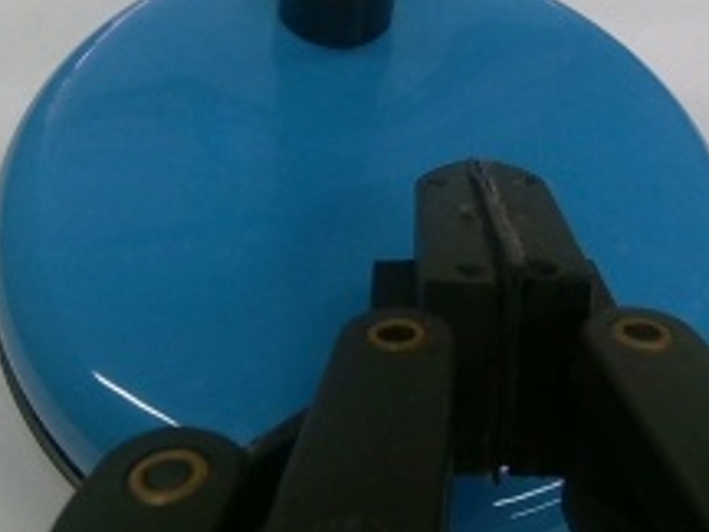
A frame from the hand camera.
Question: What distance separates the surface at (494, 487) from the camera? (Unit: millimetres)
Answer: About 103 mm

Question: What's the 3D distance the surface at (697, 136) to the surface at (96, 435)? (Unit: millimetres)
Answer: About 123 mm

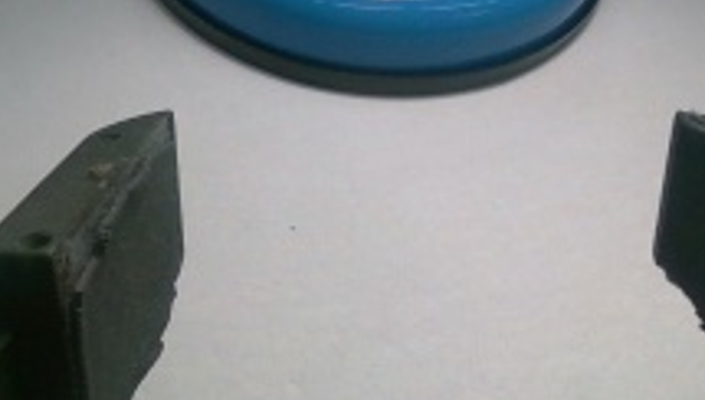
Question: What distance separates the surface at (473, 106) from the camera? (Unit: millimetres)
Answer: About 178 mm

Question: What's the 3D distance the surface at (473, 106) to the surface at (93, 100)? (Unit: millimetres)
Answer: About 93 mm

